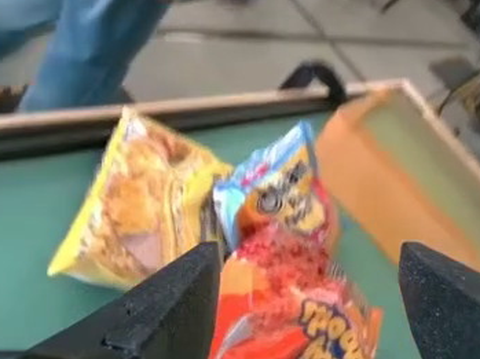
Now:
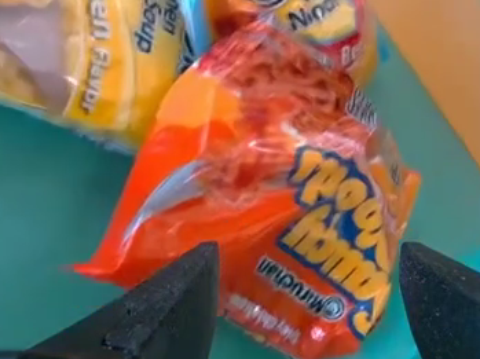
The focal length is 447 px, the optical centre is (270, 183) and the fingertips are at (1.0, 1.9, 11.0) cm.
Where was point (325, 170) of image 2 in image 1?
[319, 313]
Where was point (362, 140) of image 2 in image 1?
[339, 292]
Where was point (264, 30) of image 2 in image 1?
[274, 232]
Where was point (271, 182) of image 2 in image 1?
[289, 323]
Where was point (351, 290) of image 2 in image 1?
out of view
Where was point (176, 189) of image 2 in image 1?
[239, 332]
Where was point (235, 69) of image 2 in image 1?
[261, 257]
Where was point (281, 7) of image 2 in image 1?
[280, 214]
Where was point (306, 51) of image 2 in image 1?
[299, 241]
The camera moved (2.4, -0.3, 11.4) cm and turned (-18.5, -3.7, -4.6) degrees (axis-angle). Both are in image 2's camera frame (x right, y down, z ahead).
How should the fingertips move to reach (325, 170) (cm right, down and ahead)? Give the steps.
Same point in image 1: (319, 313)
Lens distortion: small
Without the rotation = (319, 313) rotated by (18.5, 3.7, 4.6) degrees = (341, 170)
Disparity in x = 341 - 325 = 16 px
Pixels from centre = 341 - 270 = 71 px
Depth = (focal length * move right - pixels from centre * move ahead) / disparity = (447 * 2.4 - 71 * 11.4) / 16 = (1072.8 - 809.4) / 16 = 263.4 / 16 = 16.5 cm
Right of the camera = (x - centre x) * depth / focal length = (325 - 270) * 16.5 / 447 = 2.0 cm
Down from the camera = (y - centre y) * depth / focal length = (170 - 183) * 16.5 / 447 = -0.5 cm
From the fingertips = (right, down, depth) - fingertips = (2.0, -0.5, 16.5) - (1.0, 1.9, 11.0) = (1.0, -2.4, 5.5) cm
Would the fingertips close on that exact spot? no
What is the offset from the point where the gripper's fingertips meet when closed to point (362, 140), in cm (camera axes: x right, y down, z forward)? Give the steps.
Same point in image 1: (339, 292)
Lens distortion: small
Without the rotation = (339, 292) rotated by (18.5, 3.7, 4.6) degrees = (364, 152)
Disparity in y = 152 - 140 = 12 px
Pixels from centre = 152 - 183 = -31 px
Depth = (focal length * move down - pixels from centre * move ahead) / disparity = (447 * (-0.3) - (-31) * 11.4) / 12 = (-134.1 - (-353.4)) / 12 = 219.3 / 12 = 18.3 cm
Right of the camera = (x - centre x) * depth / focal length = (362 - 270) * 18.3 / 447 = 3.8 cm
Down from the camera = (y - centre y) * depth / focal length = (140 - 183) * 18.3 / 447 = -1.8 cm
From the fingertips = (right, down, depth) - fingertips = (3.8, -1.8, 18.3) - (1.0, 1.9, 11.0) = (2.8, -3.7, 7.3) cm
Would the fingertips close on that exact spot? no
